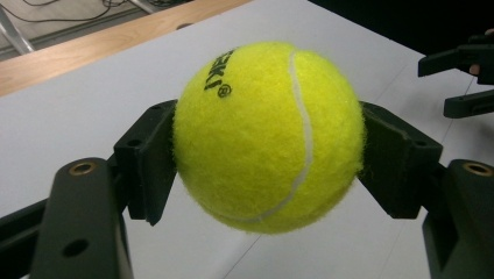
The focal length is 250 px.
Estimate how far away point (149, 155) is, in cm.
7.8
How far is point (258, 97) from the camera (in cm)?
7.5
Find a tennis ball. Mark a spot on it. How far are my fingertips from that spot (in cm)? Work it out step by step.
Where the fingertips would meet: pixel (257, 128), depth ≈ 10.8 cm
Tennis ball: pixel (268, 122), depth ≈ 7.3 cm
Ahead = object depth − fingertip depth = 7.3 − 10.8 = -3.5 cm
Right of the fingertips ≈ 0.2 cm
Down from the fingertips ≈ 0.0 cm
Straight-line distance = √(ahead² + right² + down²) = √((-3.5)² + 0.2² + 0.0²) = 3.5 cm
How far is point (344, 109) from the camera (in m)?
0.08
